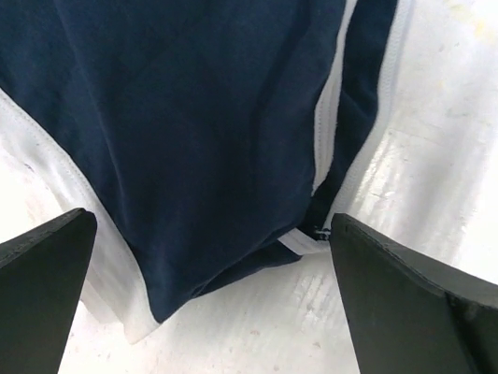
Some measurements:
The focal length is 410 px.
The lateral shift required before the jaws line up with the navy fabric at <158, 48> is 1.8 cm left.
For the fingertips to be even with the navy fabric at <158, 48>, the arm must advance 3.8 cm.
